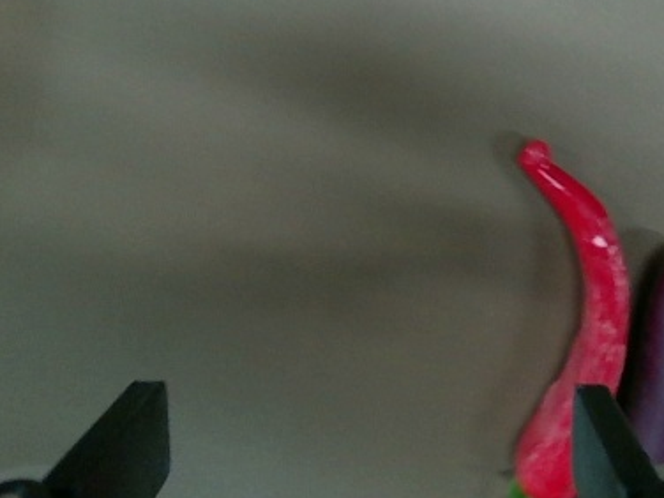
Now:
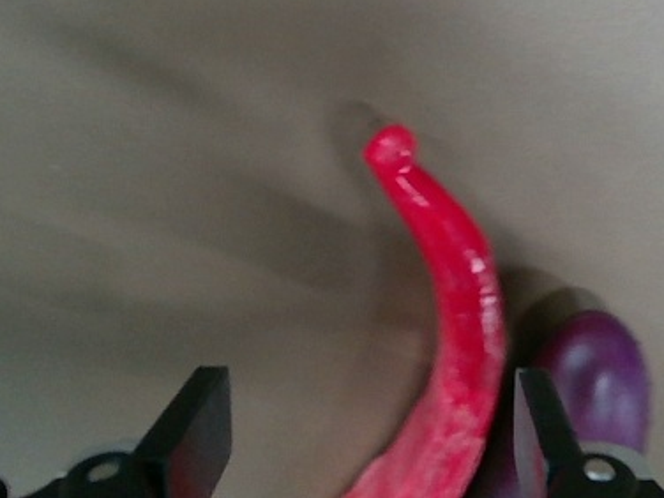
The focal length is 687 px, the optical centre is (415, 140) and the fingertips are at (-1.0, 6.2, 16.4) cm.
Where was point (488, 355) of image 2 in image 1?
[618, 282]
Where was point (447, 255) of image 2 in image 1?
[580, 217]
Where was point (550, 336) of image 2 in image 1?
[660, 270]
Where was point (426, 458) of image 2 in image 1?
[587, 362]
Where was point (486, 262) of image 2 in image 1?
[607, 219]
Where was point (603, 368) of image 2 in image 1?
out of view
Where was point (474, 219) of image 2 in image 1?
[595, 196]
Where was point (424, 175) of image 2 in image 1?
[559, 170]
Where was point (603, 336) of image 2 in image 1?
out of view
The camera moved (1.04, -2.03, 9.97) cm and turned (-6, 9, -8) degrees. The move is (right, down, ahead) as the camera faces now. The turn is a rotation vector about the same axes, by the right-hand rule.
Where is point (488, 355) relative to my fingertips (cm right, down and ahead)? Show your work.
Match in image 1: (618, 282)
Lens distortion: small
With the camera's turn undone = (618, 282) rotated by (6, -9, 8) degrees = (487, 223)
Disparity in y = 223 - 355 = -132 px
Pixels from centre = 223 - 140 = 83 px
Depth = (focal length * move down - pixels from centre * move ahead) / disparity = (687 * (-2.03) - 83 * 9.97) / (-132) = (-1394.61 - 827.51) / (-132) = -2222.12 / (-132) = 16.8 cm
Right of the camera = (x - centre x) * depth / focal length = (488 - 415) * 16.8 / 687 = 1.8 cm
Down from the camera = (y - centre y) * depth / focal length = (355 - 140) * 16.8 / 687 = 5.3 cm
From the fingertips = (right, down, depth) - fingertips = (1.8, 5.3, 16.8) - (-1.0, 6.2, 16.4) = (2.8, -0.9, 0.4) cm
Between the fingers? maybe
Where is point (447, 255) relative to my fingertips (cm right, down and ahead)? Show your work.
Match in image 1: (580, 217)
Lens distortion: small
With the camera's turn undone = (580, 217) rotated by (6, -9, 8) degrees = (462, 158)
Disparity in y = 158 - 255 = -97 px
Pixels from centre = 158 - 140 = 18 px
Depth = (focal length * move down - pixels from centre * move ahead) / disparity = (687 * (-2.03) - 18 * 9.97) / (-97) = (-1394.61 - 179.46) / (-97) = -1574.07 / (-97) = 16.2 cm
Right of the camera = (x - centre x) * depth / focal length = (447 - 415) * 16.2 / 687 = 0.8 cm
Down from the camera = (y - centre y) * depth / focal length = (255 - 140) * 16.2 / 687 = 2.7 cm
From the fingertips = (right, down, depth) - fingertips = (0.8, 2.7, 16.2) - (-1.0, 6.2, 16.4) = (1.8, -3.5, -0.2) cm
Between the fingers? no
